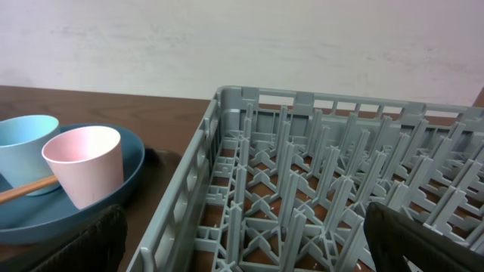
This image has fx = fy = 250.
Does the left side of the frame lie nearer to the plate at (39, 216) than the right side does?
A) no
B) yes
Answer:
B
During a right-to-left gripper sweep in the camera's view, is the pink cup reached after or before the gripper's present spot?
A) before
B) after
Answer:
B
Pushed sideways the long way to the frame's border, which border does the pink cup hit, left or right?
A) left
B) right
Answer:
B
